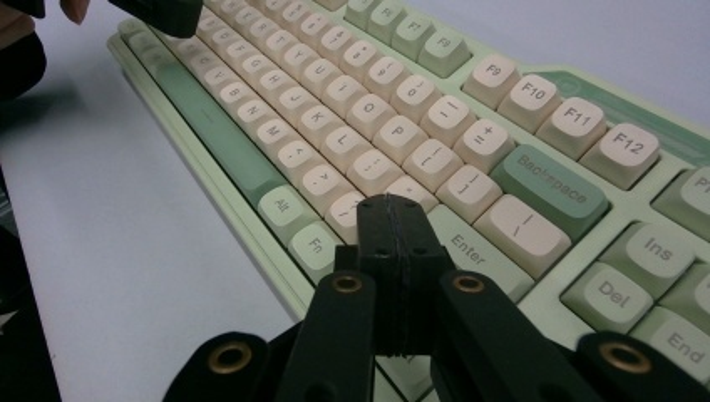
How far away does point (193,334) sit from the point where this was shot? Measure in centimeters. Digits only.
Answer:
15.1
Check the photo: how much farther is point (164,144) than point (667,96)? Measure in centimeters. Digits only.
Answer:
4.1
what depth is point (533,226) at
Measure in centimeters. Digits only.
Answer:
12.2
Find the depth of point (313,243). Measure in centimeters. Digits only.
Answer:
13.5
